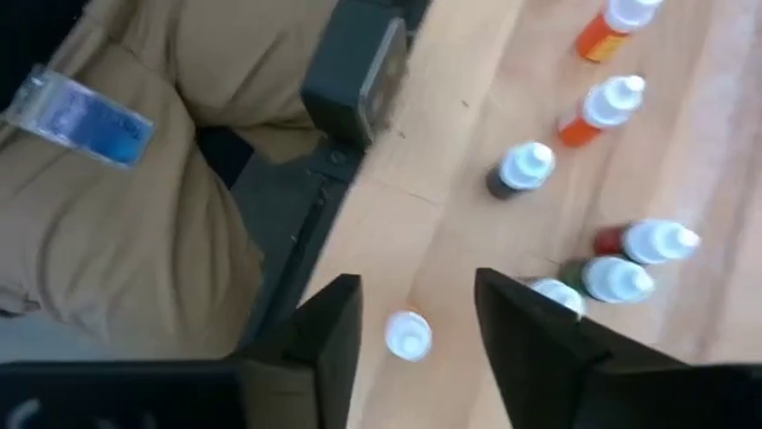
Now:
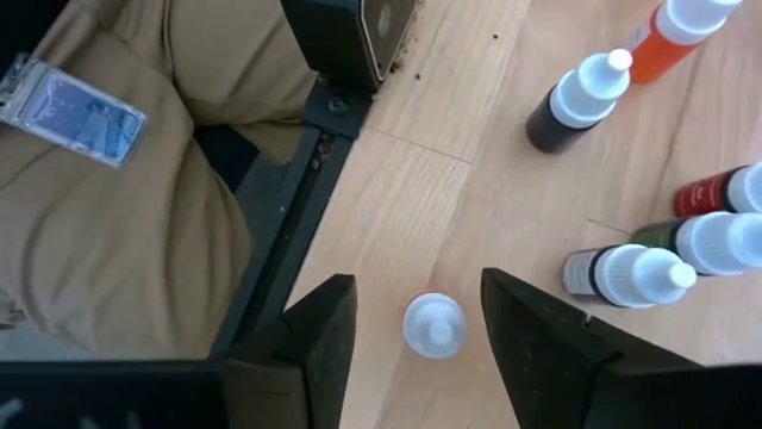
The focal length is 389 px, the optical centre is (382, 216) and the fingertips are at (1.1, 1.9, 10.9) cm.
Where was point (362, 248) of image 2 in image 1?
[356, 269]
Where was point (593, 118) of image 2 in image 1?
[529, 185]
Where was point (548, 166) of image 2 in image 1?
[501, 210]
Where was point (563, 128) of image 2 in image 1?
[509, 188]
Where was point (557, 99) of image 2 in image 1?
[503, 170]
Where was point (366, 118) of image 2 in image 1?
[359, 167]
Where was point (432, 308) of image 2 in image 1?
[407, 323]
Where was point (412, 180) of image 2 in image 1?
[397, 217]
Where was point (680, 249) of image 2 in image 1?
[586, 282]
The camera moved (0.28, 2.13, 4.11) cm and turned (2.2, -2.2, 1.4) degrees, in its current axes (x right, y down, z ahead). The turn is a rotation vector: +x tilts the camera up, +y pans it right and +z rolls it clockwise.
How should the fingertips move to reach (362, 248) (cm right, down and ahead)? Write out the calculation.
Same point in image 1: (356, 269)
Lens distortion: small
With the camera's turn undone = (356, 269) rotated by (-2.2, 2.2, -1.4) degrees = (372, 285)
Disparity in y = 285 − 248 = 37 px
Pixels from centre = 285 − 216 = 69 px
Depth = (focal length × move down − pixels from centre × move ahead) / disparity = (389 × 2.13 − 69 × 4.11) / 37 = (828.57 − 283.59) / 37 = 544.98 / 37 = 14.7 cm
Right of the camera = (x − centre x) × depth / focal length = (362 − 382) × 14.7 / 389 = -0.8 cm
Down from the camera = (y − centre y) × depth / focal length = (248 − 216) × 14.7 / 389 = 1.2 cm
From the fingertips = (right, down, depth) − fingertips = (-0.8, 1.2, 14.7) − (1.1, 1.9, 10.9) = (-1.9, -0.7, 3.8) cm
Would the fingertips close on that exact spot? no
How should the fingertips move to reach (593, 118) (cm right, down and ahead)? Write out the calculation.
Same point in image 1: (529, 185)
Lens distortion: small
With the camera's turn undone = (529, 185) rotated by (-2.2, 2.2, -1.4) degrees = (545, 196)
Disparity in y = 196 − 118 = 78 px
Pixels from centre = 196 − 216 = -20 px
Depth = (focal length × move down − pixels from centre × move ahead) / disparity = (389 × 2.13 − (-20) × 4.11) / 78 = (828.57 − (-82.2)) / 78 = 910.77 / 78 = 11.7 cm
Right of the camera = (x − centre x) × depth / focal length = (593 − 382) × 11.7 / 389 = 6.3 cm
Down from the camera = (y − centre y) × depth / focal length = (118 − 216) × 11.7 / 389 = -2.9 cm
From the fingertips = (right, down, depth) − fingertips = (6.3, -2.9, 11.7) − (1.1, 1.9, 10.9) = (5.2, -4.8, 0.8) cm
Would the fingertips close on that exact spot? no
